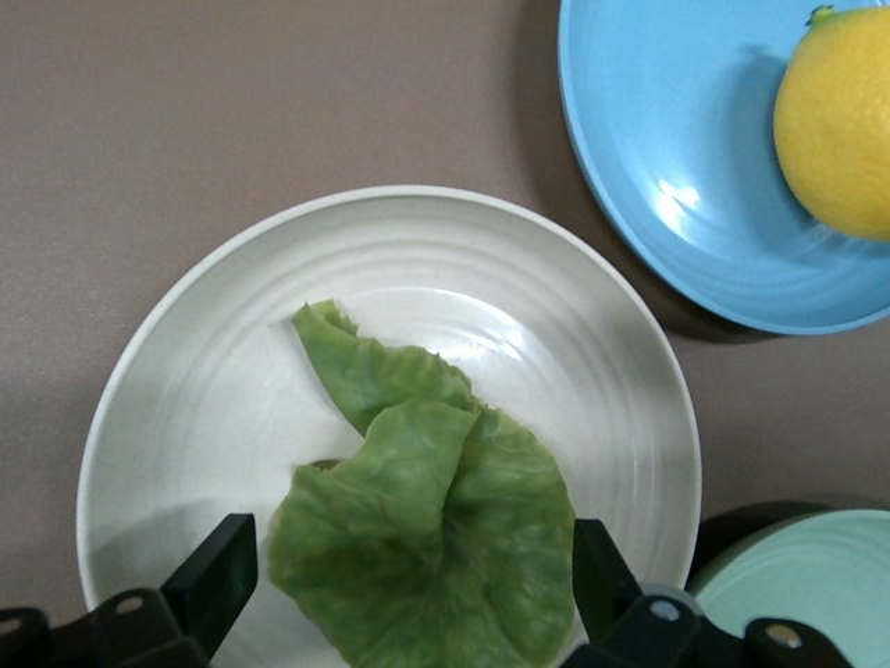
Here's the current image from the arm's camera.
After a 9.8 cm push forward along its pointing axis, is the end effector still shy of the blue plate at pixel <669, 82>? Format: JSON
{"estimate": false}
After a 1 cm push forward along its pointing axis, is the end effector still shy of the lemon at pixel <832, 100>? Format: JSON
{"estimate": true}
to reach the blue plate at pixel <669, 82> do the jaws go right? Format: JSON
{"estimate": true}
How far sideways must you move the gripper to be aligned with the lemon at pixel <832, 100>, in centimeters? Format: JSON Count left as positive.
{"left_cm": -14.1}
